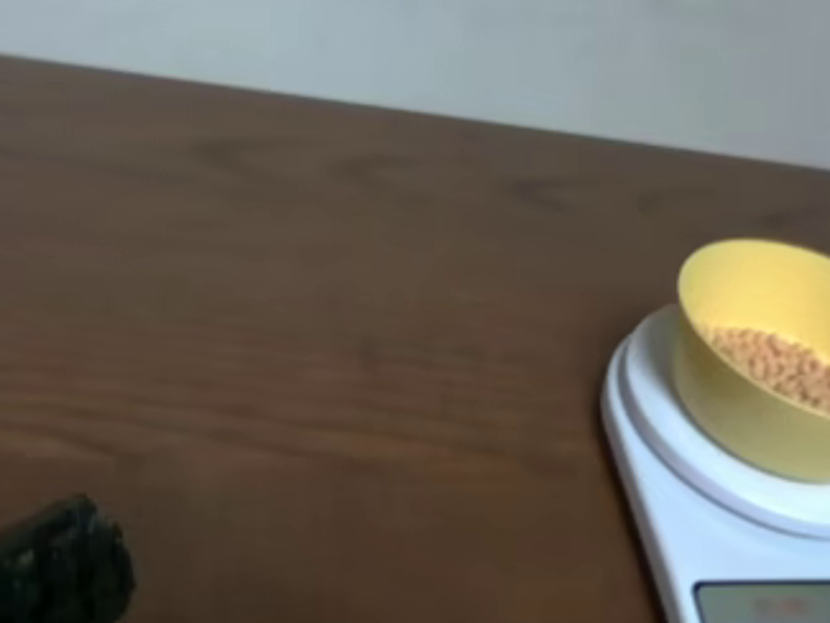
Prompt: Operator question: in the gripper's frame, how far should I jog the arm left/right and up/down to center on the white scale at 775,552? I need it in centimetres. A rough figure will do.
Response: Right: 10 centimetres, then down: 16 centimetres.

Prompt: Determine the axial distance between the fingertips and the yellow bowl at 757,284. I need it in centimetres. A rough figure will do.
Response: 28 centimetres.

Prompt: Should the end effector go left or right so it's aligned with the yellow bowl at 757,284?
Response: Right.

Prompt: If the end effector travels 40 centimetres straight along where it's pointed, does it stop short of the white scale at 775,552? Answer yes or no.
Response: No.

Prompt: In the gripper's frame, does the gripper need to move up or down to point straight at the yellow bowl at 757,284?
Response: Down.

